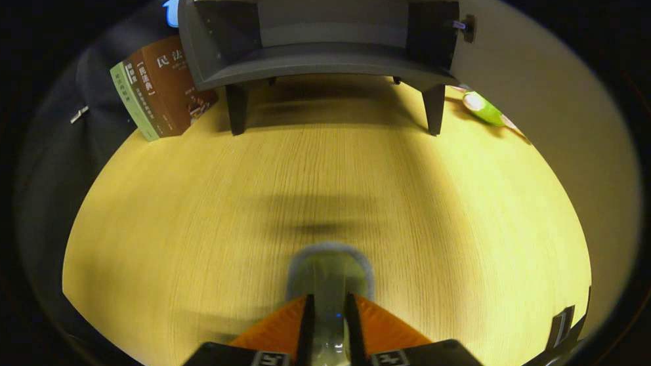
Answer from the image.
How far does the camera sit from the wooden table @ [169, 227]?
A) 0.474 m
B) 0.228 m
B) 0.228 m
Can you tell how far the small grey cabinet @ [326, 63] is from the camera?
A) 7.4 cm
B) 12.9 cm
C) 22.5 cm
C) 22.5 cm
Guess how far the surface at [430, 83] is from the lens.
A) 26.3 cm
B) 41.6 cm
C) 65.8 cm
A) 26.3 cm
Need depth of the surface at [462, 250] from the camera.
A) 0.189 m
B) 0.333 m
A) 0.189 m
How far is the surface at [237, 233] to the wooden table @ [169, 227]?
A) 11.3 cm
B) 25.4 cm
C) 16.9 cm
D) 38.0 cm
A) 11.3 cm
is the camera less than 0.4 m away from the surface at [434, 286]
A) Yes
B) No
A) Yes
